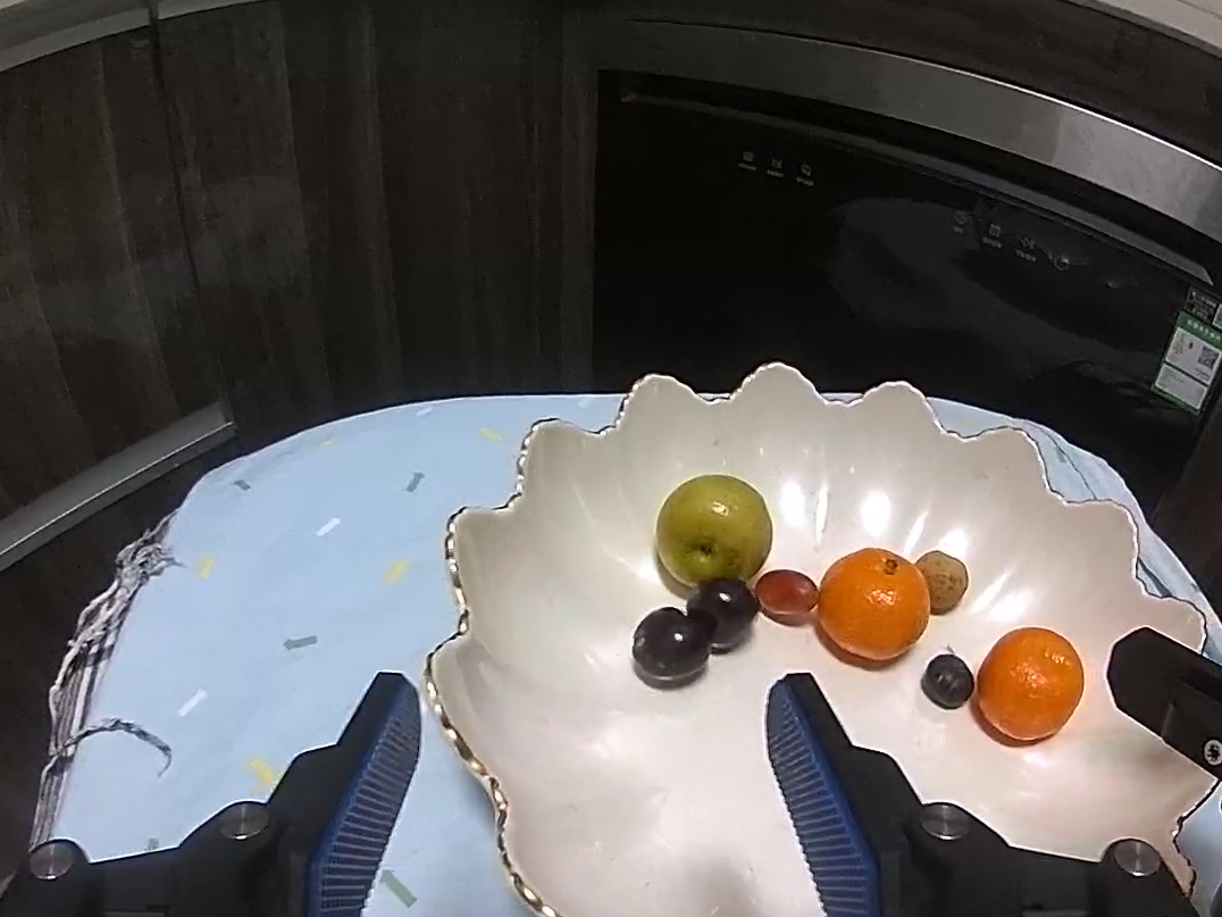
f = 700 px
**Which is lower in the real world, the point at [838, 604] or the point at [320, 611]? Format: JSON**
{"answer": "point at [320, 611]"}

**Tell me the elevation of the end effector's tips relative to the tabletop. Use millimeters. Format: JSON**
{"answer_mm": 110}

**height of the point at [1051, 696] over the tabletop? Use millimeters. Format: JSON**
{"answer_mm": 41}

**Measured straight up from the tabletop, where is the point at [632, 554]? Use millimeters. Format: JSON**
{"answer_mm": 22}

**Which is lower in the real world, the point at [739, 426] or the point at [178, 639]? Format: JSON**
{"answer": "point at [178, 639]"}

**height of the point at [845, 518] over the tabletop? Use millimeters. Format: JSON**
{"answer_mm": 25}

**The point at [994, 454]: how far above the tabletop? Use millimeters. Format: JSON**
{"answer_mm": 68}

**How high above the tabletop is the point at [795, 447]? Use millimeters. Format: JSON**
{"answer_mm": 46}

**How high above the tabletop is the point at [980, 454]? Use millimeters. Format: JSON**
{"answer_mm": 65}

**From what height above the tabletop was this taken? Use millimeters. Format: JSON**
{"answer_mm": 220}

